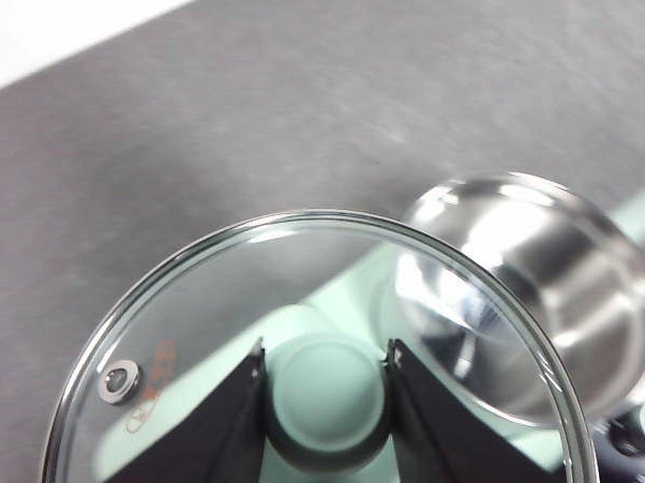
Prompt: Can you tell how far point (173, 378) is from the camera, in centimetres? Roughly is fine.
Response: Point (173, 378) is at a depth of 15 cm.

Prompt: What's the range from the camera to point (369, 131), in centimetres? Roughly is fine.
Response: Measured from the camera, point (369, 131) is 50 cm away.

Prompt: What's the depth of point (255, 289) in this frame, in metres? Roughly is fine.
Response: Along the camera's viewing axis, point (255, 289) is 0.17 m out.

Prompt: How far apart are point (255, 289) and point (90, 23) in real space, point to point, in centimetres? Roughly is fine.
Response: The distance from point (255, 289) to point (90, 23) is 46 cm.

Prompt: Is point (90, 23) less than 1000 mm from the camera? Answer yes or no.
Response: yes

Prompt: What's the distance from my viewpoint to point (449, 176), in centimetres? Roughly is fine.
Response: Along the camera's viewing axis, point (449, 176) is 49 cm out.

